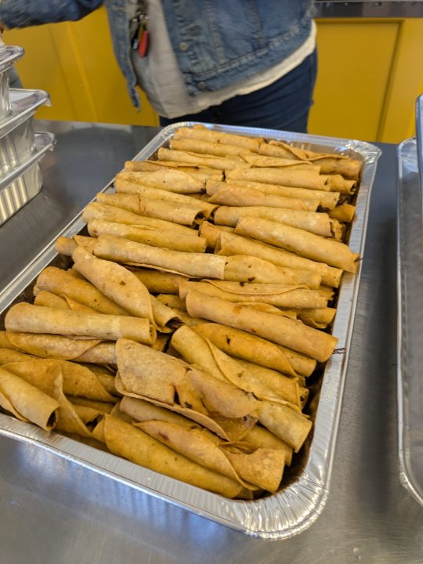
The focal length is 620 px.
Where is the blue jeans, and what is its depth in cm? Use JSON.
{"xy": [266, 103], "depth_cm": 141.4}
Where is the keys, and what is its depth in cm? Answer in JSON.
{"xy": [140, 33], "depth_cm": 132.9}
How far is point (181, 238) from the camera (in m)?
1.075
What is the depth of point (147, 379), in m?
0.892
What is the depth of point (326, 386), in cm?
91.1
